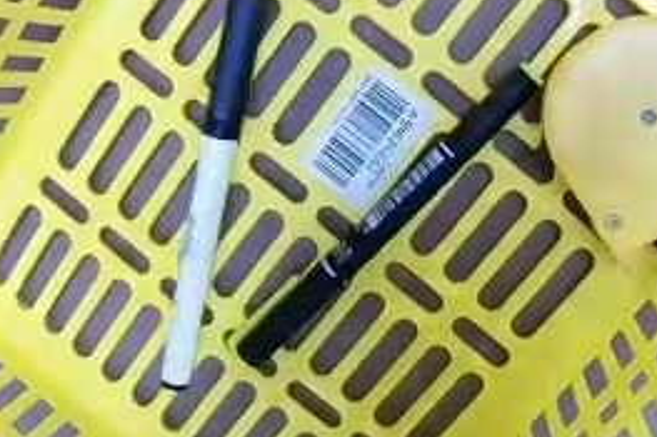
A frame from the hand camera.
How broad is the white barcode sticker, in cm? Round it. approximately 3 cm
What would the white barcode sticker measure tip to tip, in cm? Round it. approximately 4 cm
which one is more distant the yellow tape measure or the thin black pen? the thin black pen
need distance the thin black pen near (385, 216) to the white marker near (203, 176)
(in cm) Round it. approximately 6 cm
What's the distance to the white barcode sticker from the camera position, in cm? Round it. approximately 27 cm
